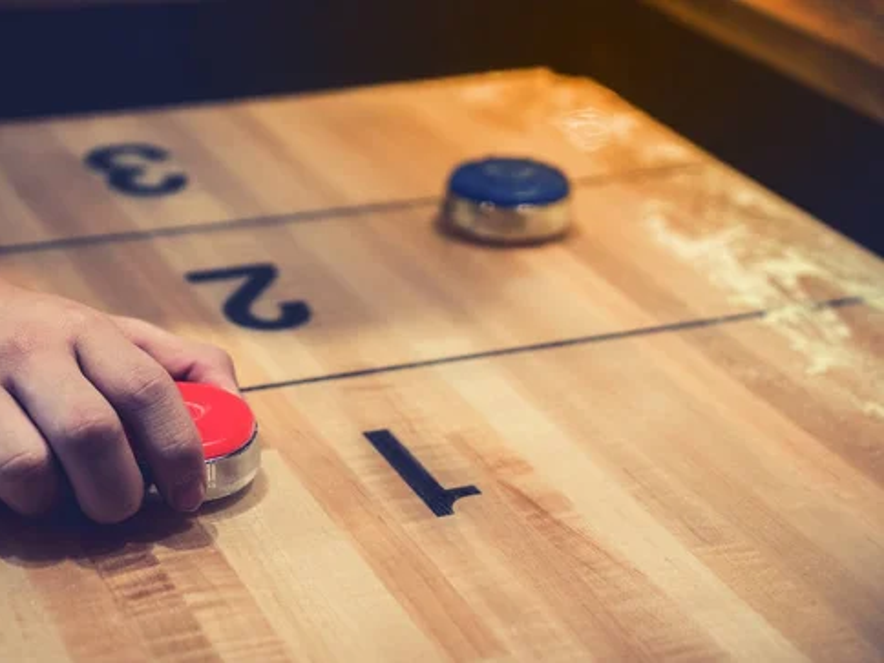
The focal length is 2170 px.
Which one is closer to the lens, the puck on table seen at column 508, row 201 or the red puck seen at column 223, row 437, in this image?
The red puck
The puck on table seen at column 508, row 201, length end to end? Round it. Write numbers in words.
Six centimetres
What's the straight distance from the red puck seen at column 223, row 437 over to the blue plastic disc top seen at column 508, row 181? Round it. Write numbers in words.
Twenty-nine centimetres
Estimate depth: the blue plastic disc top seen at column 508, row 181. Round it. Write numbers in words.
One hundred four centimetres
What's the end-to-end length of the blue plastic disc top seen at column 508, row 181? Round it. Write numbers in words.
Six centimetres
